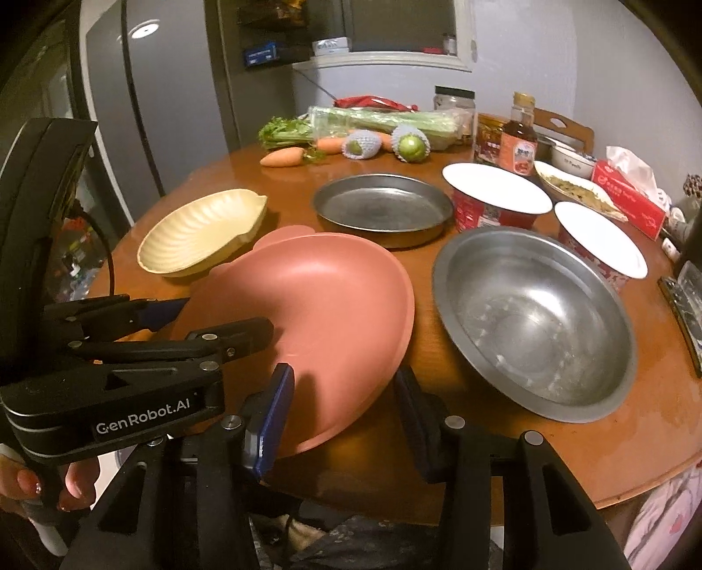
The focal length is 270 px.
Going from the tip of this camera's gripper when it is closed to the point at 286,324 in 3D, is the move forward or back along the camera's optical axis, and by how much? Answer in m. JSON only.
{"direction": "forward", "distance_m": 0.042}

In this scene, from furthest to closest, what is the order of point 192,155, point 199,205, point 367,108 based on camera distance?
point 192,155
point 367,108
point 199,205

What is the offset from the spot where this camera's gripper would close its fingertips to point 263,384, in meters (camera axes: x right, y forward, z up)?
(-0.048, 0.013, -0.011)

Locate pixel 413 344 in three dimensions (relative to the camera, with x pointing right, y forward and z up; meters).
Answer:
(0.041, 0.160, -0.027)

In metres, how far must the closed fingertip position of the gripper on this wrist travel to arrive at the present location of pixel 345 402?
0.014

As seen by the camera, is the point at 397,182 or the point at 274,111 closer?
the point at 397,182

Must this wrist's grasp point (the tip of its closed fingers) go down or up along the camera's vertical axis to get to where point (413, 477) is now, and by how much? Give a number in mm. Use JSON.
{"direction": "down", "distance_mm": 49}

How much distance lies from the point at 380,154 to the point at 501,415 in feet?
1.456

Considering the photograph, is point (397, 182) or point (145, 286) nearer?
point (145, 286)

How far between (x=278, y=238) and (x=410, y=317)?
120 mm

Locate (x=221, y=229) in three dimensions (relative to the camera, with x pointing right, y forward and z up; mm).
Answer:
(-133, 262, 75)

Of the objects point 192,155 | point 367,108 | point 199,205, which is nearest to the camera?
point 199,205

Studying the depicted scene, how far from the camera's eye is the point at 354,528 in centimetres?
19.2

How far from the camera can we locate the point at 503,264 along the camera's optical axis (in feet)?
0.563

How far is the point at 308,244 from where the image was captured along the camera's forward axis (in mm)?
190

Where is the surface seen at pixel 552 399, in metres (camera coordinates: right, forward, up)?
(0.124, 0.120, -0.060)

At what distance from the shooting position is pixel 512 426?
11.6 cm

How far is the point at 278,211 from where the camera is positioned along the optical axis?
11.50 inches

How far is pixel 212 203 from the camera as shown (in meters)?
0.284

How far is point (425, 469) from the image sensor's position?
0.065 metres

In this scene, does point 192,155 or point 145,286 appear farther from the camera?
point 192,155

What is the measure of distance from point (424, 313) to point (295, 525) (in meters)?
0.255

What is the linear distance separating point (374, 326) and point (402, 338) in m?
0.030

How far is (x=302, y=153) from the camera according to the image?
38.8 cm

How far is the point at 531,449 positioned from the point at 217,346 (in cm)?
12.1

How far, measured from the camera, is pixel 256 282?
184 mm

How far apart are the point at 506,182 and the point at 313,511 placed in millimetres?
420
